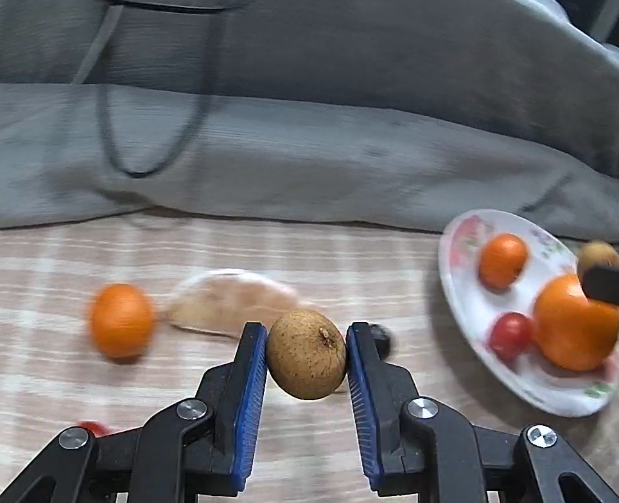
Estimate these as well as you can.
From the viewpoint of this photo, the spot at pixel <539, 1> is 287 millimeters away.
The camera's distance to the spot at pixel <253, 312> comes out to 205 millimeters.
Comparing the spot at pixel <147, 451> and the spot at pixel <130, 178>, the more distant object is the spot at pixel <130, 178>.
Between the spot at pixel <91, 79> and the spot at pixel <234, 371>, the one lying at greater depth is the spot at pixel <91, 79>.
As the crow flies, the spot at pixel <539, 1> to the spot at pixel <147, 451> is 449 millimeters.
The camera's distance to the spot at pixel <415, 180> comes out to 285 millimeters.
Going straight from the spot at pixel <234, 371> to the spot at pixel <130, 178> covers 173 millimeters.
